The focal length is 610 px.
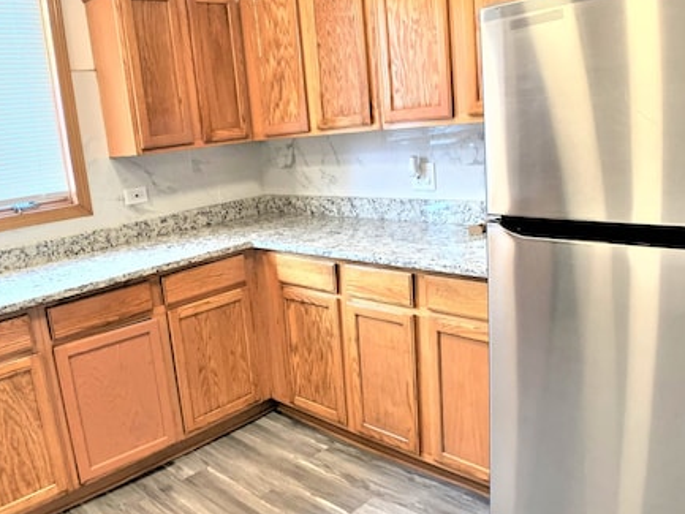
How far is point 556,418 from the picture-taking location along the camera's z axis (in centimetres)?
171

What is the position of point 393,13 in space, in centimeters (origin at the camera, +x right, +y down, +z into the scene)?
(19, -92, 235)

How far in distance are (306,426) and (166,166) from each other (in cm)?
147

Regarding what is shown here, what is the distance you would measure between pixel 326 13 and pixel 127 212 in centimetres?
133

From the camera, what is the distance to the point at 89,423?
2.30 meters

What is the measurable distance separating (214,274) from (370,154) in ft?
3.12

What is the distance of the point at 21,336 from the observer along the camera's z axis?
6.82ft

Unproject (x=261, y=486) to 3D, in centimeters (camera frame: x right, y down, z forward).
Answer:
(-32, 91, 241)

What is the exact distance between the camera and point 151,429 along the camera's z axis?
97.9 inches

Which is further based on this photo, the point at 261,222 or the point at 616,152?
the point at 261,222

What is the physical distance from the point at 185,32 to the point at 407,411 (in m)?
1.92

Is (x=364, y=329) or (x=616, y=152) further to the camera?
(x=364, y=329)

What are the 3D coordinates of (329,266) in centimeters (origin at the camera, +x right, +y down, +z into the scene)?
(-6, 4, 248)

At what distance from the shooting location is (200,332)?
2612 mm

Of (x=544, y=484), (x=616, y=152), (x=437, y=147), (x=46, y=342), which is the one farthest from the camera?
(x=437, y=147)

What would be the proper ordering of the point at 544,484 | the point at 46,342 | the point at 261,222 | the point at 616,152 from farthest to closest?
the point at 261,222 → the point at 46,342 → the point at 544,484 → the point at 616,152

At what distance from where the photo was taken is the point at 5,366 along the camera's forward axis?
2051mm

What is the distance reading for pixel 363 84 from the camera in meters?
2.52

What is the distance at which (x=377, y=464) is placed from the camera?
2530 millimetres

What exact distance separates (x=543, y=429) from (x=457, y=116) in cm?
112

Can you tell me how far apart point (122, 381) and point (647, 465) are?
5.93 feet

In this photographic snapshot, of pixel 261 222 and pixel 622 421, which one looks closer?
pixel 622 421

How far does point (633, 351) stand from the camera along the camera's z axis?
1533 millimetres
